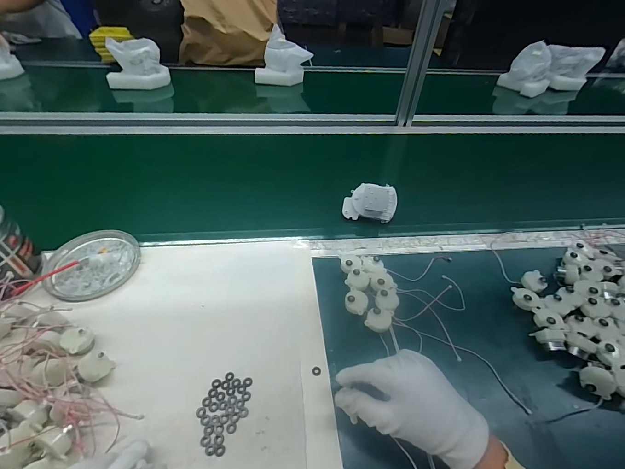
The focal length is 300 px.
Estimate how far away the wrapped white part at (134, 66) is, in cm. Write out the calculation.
Endpoints: (106, 76), (170, 76)
Actual span ~ 21.0 cm
Apparent span = 170 - 106 = 64 px
Distance from the camera = focal length * actual span / apparent span = 300 * 21.0 / 64 = 98.4 cm
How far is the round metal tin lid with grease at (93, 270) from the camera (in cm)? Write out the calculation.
Endpoints: (45, 288), (138, 242)
Actual span ~ 16.6 cm
Apparent span = sqrt((138 - 45)**2 + (288 - 242)**2) = 104 px
Distance from the camera = focal length * actual span / apparent span = 300 * 16.6 / 104 = 47.9 cm
